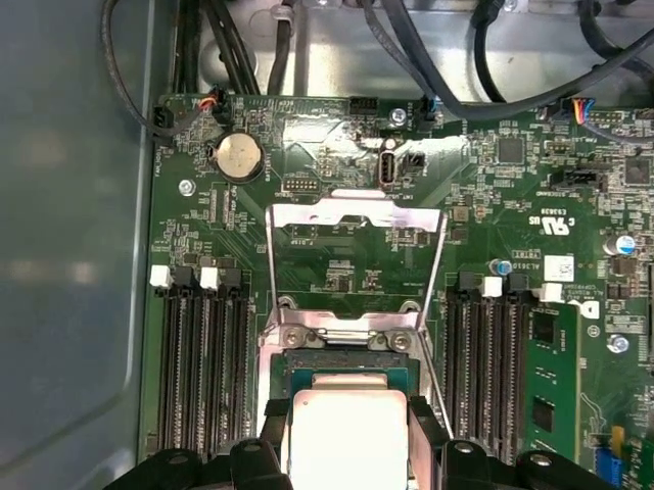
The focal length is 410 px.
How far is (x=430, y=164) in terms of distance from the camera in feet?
0.602

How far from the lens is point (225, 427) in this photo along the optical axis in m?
0.176

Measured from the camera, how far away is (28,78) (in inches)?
4.27

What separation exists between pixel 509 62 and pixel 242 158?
0.140 m

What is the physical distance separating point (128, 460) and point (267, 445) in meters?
0.105

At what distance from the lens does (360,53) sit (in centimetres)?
20.0

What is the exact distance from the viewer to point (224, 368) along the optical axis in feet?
0.582

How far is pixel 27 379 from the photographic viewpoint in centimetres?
11.4

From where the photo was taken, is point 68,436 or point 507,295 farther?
point 507,295

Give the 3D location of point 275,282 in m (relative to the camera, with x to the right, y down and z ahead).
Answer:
(-0.022, 0.014, 0.178)

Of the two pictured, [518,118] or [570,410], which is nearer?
[570,410]

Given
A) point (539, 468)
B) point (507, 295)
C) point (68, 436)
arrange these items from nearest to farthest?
point (539, 468), point (68, 436), point (507, 295)

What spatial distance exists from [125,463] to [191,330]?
6.3 cm

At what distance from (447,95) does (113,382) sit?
0.175m

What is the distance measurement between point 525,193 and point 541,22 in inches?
3.60

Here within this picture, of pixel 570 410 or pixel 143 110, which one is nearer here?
pixel 570 410

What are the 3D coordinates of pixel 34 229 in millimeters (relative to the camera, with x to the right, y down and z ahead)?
(-82, -6, 113)

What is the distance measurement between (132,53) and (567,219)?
201 millimetres

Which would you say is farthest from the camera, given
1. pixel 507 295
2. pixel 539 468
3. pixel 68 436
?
pixel 507 295

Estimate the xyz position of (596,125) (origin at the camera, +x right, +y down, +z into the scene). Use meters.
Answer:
(0.125, -0.057, 0.184)

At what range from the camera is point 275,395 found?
0.176 m

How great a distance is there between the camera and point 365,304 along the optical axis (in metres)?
0.180

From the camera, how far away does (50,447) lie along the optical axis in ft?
0.410
